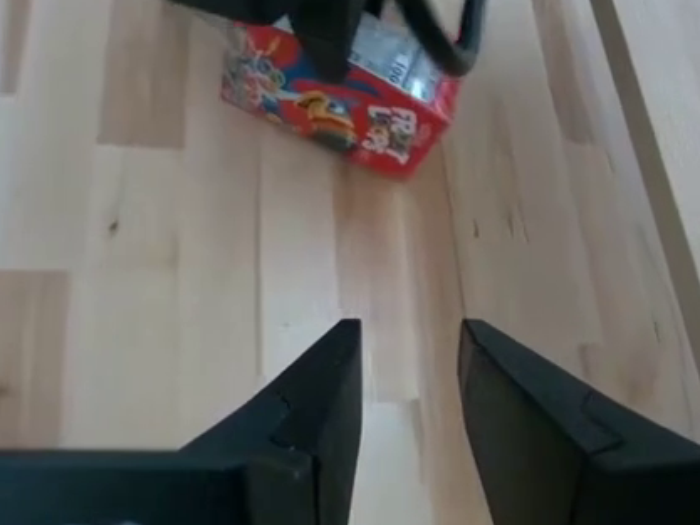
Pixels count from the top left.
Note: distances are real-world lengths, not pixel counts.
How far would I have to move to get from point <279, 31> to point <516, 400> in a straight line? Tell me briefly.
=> I get 251 mm.
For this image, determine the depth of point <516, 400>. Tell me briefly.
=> The depth is 75 mm.
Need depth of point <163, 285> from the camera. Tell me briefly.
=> That's 291 mm.
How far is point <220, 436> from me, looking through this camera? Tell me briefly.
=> It's about 63 mm away.
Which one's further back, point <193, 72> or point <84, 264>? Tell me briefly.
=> Point <193, 72> is more distant.
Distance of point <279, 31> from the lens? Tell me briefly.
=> Estimated at 278 mm.
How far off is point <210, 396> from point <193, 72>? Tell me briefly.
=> About 195 mm apart.
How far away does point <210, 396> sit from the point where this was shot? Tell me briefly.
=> It's roughly 280 mm from the lens.
